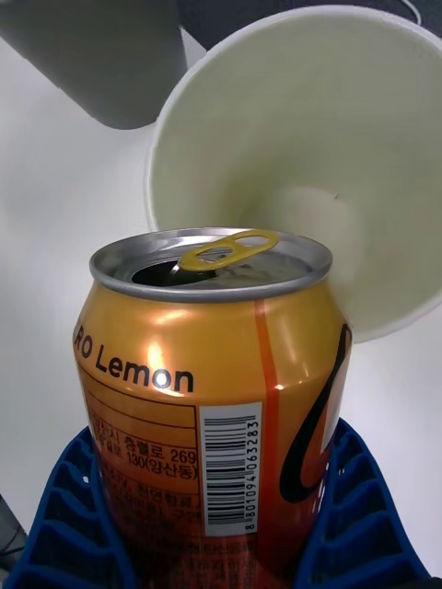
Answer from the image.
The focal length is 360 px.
- Report the depth value at the point at (52, 121). Round it. Use a full sentence.
- The photo places the point at (52, 121) at a depth of 21 inches.
- Could you tell me how far apart the point at (52, 121) and the point at (160, 50) really are? Round it. Reply in plain English.
- Straight-line distance, the point at (52, 121) to the point at (160, 50): 9 inches.
- I need the depth offset of the point at (33, 124) relative to the point at (160, 50), please. Round it. Use a full sentence.
- Subtracting the depth of the point at (160, 50) from that of the point at (33, 124) gives 5 inches.
- which one is more distant the point at (365, 68) or the point at (161, 94)
Use a full sentence.
- Of the point at (365, 68) and the point at (161, 94), the one sitting further away is the point at (161, 94).
- Say the depth of the point at (390, 438). Round it. Use a full sentence.
- The camera's distance to the point at (390, 438) comes out to 16 inches.
- At what distance from the camera does the point at (214, 86) appear? Round it. Use a full sentence.
- The estimated depth of the point at (214, 86) from the camera is 10 inches.
